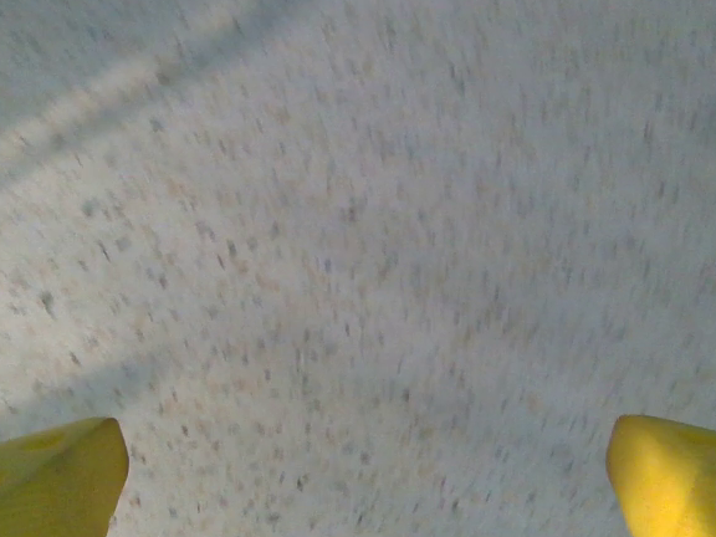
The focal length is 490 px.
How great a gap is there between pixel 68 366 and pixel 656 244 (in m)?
0.218

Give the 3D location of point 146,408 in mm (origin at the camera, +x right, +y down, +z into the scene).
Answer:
(-66, 44, 151)

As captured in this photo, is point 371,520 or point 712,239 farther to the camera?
point 712,239

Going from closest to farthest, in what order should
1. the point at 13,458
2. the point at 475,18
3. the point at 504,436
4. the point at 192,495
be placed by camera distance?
the point at 13,458 → the point at 192,495 → the point at 504,436 → the point at 475,18

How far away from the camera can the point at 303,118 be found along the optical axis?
6.95 inches

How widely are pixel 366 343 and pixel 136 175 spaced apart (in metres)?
0.096

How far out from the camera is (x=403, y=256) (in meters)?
0.174

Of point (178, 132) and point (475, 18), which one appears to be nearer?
point (178, 132)

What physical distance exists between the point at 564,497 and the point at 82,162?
20.1 cm

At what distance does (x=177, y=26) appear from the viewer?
17.4 cm

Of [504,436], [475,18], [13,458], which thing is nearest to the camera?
[13,458]

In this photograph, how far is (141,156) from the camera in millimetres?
164

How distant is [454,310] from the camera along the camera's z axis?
175 millimetres

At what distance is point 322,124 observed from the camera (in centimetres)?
17.7

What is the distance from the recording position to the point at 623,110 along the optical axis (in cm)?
20.2

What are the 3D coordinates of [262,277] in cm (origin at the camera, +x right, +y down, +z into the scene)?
(-3.2, 0.3, 16.4)

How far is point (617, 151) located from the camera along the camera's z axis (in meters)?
0.198

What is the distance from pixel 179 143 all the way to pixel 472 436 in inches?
5.64

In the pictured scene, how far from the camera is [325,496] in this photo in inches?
6.16

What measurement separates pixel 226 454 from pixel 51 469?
85 millimetres

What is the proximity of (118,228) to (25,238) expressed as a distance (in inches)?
1.10

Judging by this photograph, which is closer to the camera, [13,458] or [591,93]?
[13,458]

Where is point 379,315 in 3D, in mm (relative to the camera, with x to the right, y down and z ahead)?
(8, 16, 169)
